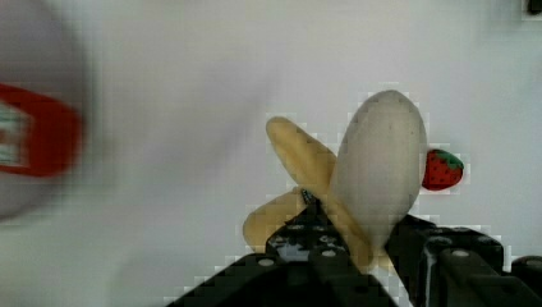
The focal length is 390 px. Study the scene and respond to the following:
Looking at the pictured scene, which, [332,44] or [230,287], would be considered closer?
[230,287]

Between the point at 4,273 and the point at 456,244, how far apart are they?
41.3 centimetres

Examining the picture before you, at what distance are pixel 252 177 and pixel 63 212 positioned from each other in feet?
0.597

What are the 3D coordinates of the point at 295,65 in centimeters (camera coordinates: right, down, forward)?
(1.8, -8.0, 37.7)

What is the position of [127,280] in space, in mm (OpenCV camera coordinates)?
(-140, 123, 370)

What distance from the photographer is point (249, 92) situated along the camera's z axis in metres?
0.377

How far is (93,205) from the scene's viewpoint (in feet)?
1.230

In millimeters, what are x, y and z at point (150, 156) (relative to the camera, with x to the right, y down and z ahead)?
(-121, 7, 377)

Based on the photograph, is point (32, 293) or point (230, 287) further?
point (32, 293)

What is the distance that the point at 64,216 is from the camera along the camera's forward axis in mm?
374

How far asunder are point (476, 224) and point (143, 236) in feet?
1.001

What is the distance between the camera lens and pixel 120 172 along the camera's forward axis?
377mm

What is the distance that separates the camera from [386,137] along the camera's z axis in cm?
15.3

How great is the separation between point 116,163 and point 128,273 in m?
0.104

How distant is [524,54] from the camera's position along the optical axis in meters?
0.362

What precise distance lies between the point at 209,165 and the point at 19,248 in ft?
0.644

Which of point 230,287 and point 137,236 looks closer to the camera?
point 230,287

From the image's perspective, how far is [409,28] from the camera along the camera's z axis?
0.374 m

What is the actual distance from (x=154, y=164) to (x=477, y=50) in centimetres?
32.1

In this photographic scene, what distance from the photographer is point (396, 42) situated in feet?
1.225

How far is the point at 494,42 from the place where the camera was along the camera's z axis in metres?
0.366
